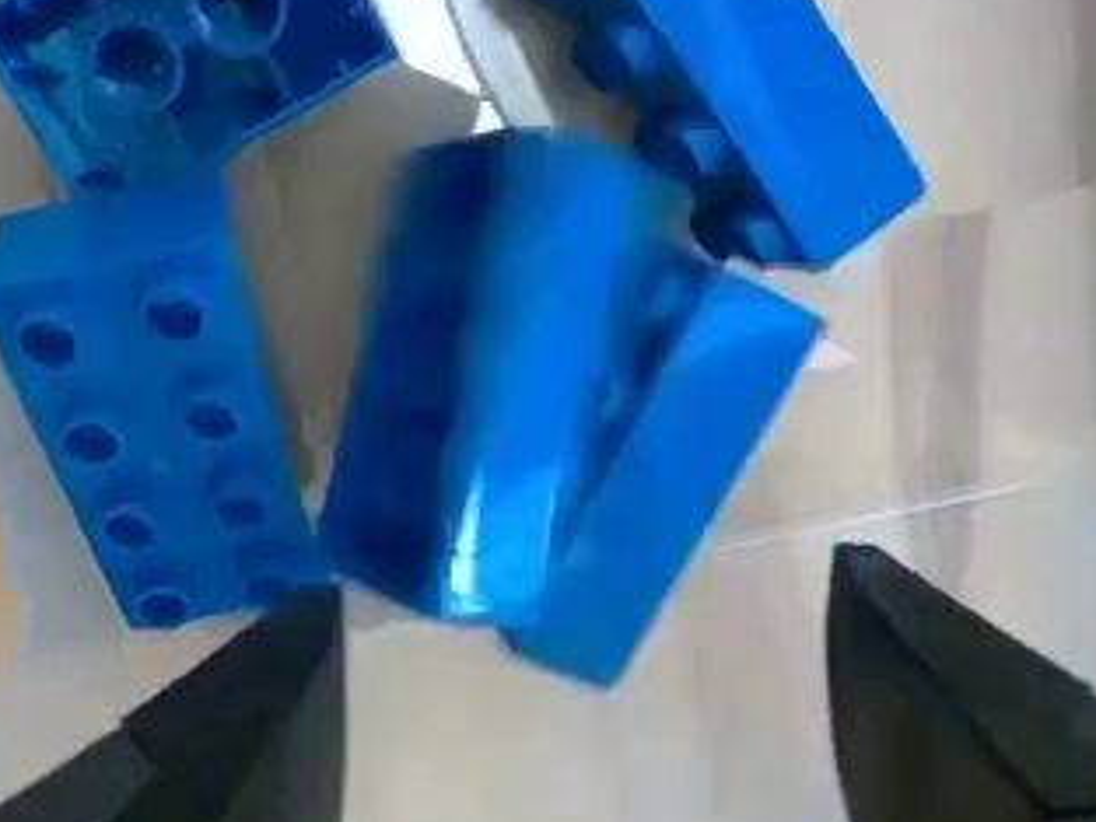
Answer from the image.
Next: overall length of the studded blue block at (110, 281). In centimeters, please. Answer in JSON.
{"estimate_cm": 5.9}

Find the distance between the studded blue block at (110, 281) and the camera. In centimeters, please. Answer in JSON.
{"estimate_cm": 13.5}

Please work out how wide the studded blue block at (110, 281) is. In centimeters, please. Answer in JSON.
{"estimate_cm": 2.9}

